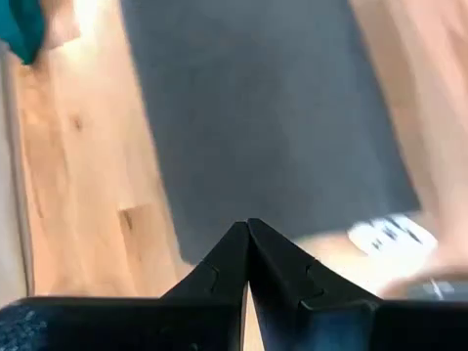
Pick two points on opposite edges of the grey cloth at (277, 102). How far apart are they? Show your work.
Actual size ≈ 18.5 cm
Edges: (154, 133), (376, 78)
Size in pixels = √((376 - 154)² + (133 - 78)²) = 229 px
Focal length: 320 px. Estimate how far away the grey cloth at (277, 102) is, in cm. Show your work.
Distance from the camera = focal length · actual size / size in pixels = 320 · 18.5 / 229 = 25.9 cm
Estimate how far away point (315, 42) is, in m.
0.247
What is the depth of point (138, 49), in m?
0.292
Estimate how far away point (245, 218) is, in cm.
25.7
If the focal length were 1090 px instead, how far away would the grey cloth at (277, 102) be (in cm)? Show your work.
Distance from the camera = focal length · actual size / size in pixels = 1090 · 18.5 / 229 = 88.1 cm
